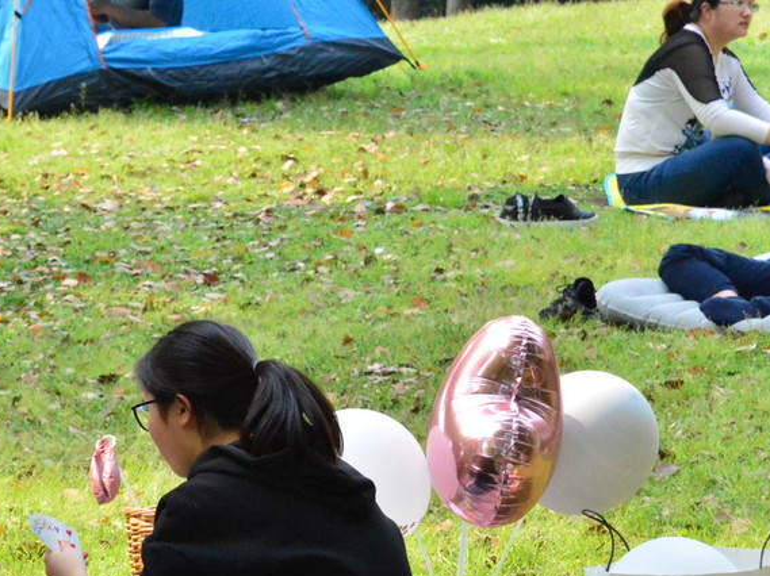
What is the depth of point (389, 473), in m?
7.484
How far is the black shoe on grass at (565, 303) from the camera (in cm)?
1390.6
